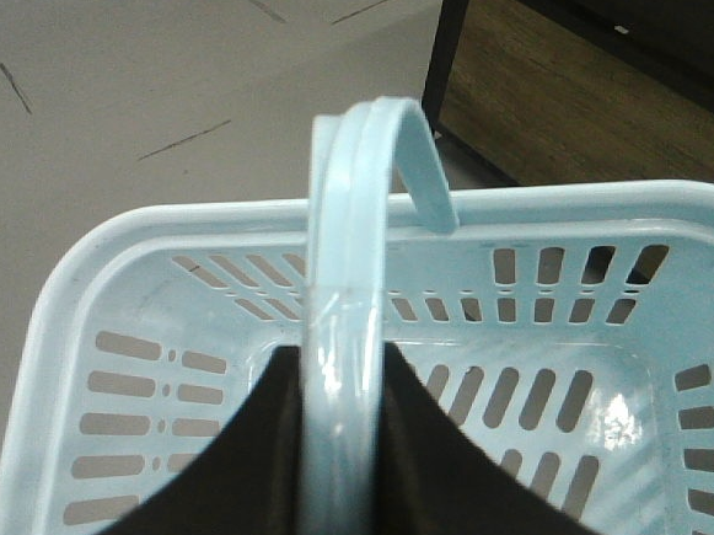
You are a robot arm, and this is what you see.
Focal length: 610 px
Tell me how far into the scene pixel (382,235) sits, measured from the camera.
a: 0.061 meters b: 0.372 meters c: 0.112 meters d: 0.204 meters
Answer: c
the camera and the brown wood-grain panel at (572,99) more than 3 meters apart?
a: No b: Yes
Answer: a
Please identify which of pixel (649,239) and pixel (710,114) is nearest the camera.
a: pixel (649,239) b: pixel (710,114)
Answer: a
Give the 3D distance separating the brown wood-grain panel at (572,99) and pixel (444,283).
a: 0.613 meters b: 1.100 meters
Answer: b
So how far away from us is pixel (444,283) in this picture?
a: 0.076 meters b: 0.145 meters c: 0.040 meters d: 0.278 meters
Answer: d
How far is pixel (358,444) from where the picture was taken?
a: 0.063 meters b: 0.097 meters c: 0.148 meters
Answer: b
